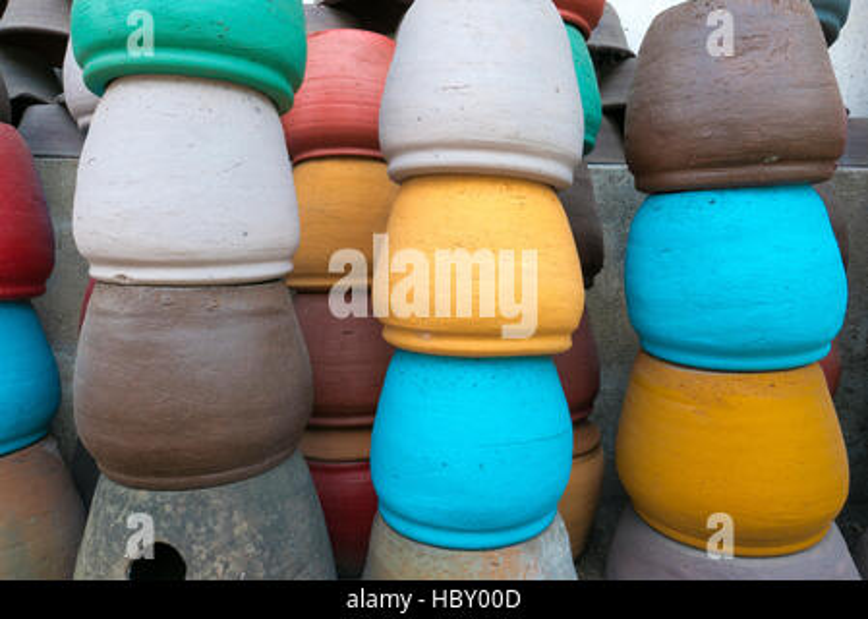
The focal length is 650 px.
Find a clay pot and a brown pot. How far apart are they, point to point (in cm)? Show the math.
Clay pot: at (213, 530), depth ≈ 67.7 cm
Brown pot: at (190, 383), depth ≈ 64.7 cm
Offset in the image plane ≈ 15.8 cm
Depth offset = 67.7 - 64.7 = 3.0 cm
Total distance = √(offset in the image plane² + depth offset²) = √(15.8² + 3.0²) = 16.1 cm
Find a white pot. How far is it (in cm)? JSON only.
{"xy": [186, 186], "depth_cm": 63.5}
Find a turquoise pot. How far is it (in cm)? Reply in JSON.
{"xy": [735, 279], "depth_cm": 74.1}
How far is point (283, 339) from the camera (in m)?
0.712
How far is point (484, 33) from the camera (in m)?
0.660
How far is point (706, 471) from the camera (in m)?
0.785
